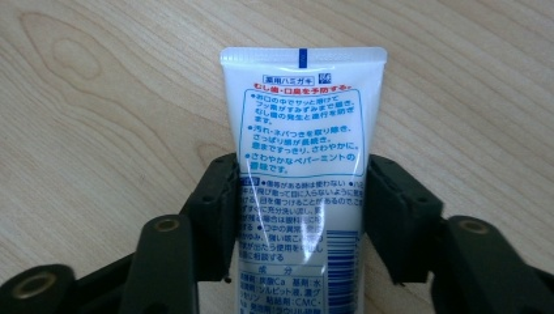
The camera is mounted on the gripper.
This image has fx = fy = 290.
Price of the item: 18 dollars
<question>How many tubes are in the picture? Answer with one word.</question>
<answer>One</answer>
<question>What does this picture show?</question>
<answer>A white tube with blue and red Japanese writing sits between two black gripper fingers above a light wood-grain surface.</answer>
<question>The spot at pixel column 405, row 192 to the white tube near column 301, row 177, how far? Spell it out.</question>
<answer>Three centimetres</answer>
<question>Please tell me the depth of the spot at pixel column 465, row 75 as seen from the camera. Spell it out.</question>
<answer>Eleven centimetres</answer>
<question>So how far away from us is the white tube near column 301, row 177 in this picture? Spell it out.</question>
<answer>Eight centimetres</answer>
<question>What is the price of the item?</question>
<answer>18 dollars</answer>
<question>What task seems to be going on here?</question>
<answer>Gripping a tube</answer>
